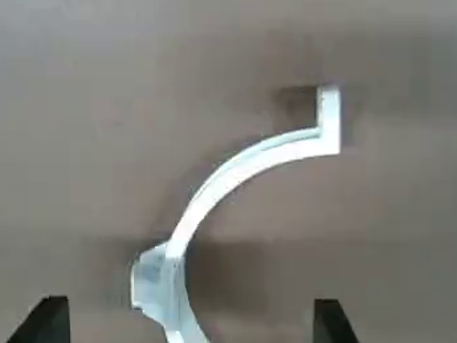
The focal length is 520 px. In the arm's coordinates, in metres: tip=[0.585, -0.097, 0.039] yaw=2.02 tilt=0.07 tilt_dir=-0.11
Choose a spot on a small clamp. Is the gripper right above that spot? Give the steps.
Small clamp: at (175, 289)
Where the gripper would land: (204, 262)
Offset right in the image ≈ -0.010 m
Offset up in the image ≈ -0.007 m
Image right, in the arm's axes = (cos(yaw), sin(yaw)) = (cos(2.02), sin(2.02)) = (-0.434, 0.901)
Image up, in the arm's axes = (-sin(yaw), cos(yaw)) = (-0.901, -0.434)
Move = offset right * image right + offset up * image up = -0.010 * (-0.434, 0.901) + (-0.007) * (-0.901, -0.434) = (0.011, -0.006) m
Goal = tip + move = (0.585, -0.097) + (0.011, -0.006) = (0.596, -0.103) m
Length of the move = sqrt(0.011^2 + (-0.006)^2) = 0.013 m
Lined up (within 0.02 m)? 0.013 < 0.02, so yes
